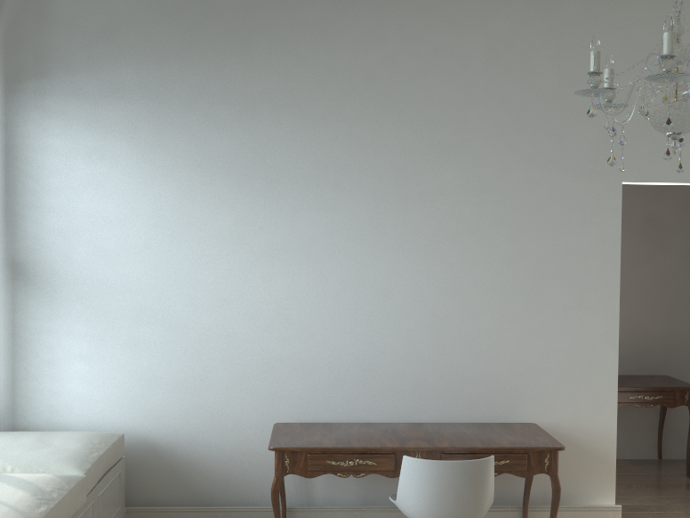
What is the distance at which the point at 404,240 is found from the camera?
4382 millimetres

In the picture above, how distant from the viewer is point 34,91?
4300 millimetres

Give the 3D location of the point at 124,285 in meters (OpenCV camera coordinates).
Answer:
(-1.20, 0.14, 4.33)

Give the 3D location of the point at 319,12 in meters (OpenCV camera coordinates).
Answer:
(-0.14, -1.35, 4.35)

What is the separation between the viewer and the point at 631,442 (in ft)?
20.0

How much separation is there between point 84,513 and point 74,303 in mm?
1250

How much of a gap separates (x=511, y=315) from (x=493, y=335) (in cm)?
16

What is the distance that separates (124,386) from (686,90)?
10.5ft

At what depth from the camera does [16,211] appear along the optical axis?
4.30 meters

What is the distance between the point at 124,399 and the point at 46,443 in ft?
1.85

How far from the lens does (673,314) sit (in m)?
6.09

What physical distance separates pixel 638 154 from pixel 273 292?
86.1 inches

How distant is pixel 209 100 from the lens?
14.2 ft

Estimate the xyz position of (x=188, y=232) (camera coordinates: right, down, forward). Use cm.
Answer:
(-85, -14, 434)

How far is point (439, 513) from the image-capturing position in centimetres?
337

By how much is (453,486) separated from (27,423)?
94.7 inches

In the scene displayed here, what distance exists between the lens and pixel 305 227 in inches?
172

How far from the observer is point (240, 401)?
4.36 meters
